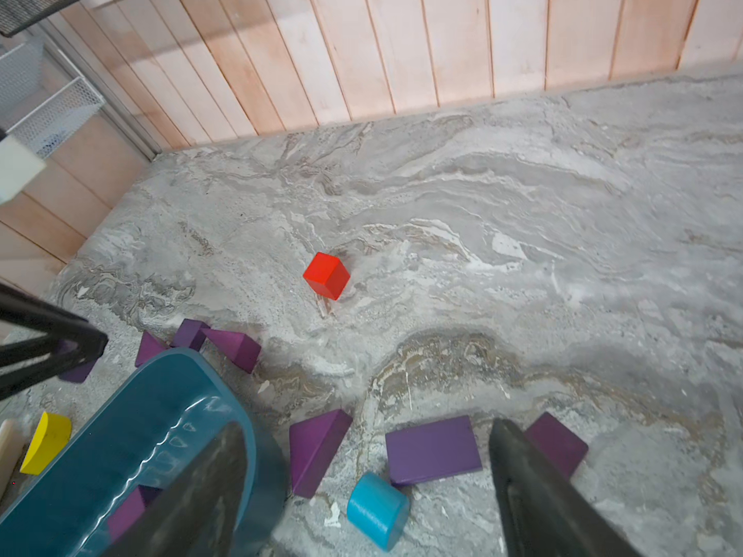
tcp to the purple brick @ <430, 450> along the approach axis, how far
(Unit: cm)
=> 8.7
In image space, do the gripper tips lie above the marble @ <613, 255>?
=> No
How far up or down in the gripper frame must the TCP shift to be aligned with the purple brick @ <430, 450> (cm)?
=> down by 13.2
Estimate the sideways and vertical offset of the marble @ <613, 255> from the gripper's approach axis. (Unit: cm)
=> right by 19.5 / down by 4.6
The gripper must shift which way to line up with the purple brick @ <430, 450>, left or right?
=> right
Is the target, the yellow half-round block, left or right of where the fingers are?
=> left
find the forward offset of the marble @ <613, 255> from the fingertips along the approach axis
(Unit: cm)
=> 18.6
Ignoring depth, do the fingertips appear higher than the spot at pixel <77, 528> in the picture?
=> Yes
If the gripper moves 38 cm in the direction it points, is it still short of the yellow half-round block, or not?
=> No
